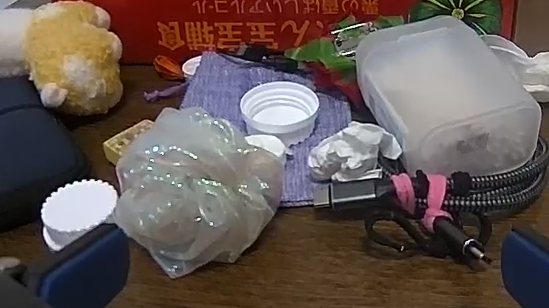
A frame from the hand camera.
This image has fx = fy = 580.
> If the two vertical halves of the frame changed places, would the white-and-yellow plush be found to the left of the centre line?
no
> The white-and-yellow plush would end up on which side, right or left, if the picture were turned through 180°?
right
